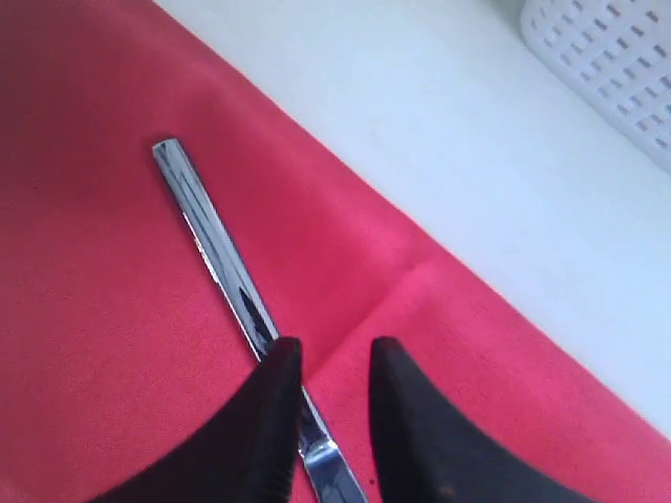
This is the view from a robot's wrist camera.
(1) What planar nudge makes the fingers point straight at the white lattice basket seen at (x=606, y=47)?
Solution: 83 mm to the right, then 70 mm up
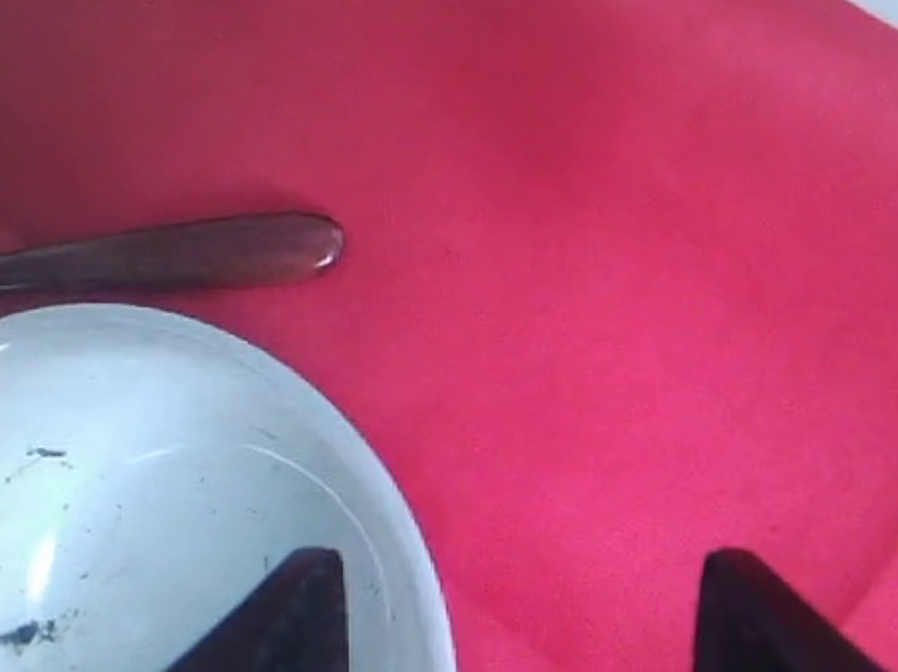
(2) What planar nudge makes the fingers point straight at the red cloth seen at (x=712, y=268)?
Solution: 38 mm to the right, then 21 mm up
